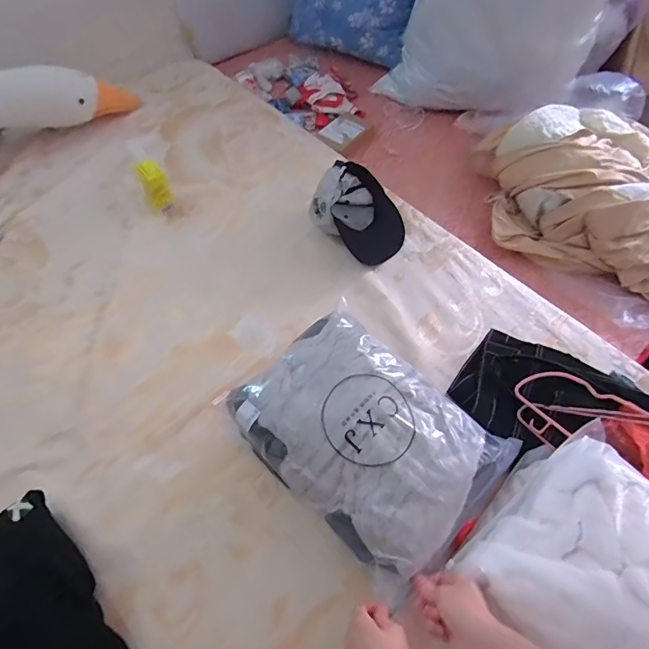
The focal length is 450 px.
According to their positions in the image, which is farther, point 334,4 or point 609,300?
point 334,4

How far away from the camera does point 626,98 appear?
134.4 centimetres

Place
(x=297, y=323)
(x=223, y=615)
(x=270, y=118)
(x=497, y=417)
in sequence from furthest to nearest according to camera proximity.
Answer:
(x=270, y=118)
(x=297, y=323)
(x=497, y=417)
(x=223, y=615)

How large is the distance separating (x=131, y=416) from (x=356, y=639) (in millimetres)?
501

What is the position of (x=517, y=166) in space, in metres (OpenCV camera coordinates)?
(0.520, -0.425, 1.203)

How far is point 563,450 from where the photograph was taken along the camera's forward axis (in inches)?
25.89

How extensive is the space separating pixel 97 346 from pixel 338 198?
1.962ft

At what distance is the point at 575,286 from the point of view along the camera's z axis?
110.7cm

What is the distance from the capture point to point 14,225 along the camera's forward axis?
104.0cm

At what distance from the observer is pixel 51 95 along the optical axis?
110.4 centimetres

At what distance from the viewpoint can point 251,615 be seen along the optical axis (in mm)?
642

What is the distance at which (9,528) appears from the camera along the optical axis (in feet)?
2.056

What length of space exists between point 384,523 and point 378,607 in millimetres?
98

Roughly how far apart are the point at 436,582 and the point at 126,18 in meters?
1.662

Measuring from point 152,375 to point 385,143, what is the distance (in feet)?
3.121

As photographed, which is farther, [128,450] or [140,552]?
[128,450]

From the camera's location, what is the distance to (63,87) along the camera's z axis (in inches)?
43.80

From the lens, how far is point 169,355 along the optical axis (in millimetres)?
837

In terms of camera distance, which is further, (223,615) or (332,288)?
(332,288)

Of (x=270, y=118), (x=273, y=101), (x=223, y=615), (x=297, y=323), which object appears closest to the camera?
(x=223, y=615)

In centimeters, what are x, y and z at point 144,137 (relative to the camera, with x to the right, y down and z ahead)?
(-49.8, -51.8, 123.3)

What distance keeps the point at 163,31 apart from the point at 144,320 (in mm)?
1091

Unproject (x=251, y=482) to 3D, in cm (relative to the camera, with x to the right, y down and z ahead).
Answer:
(-11.9, 25.7, 72.7)
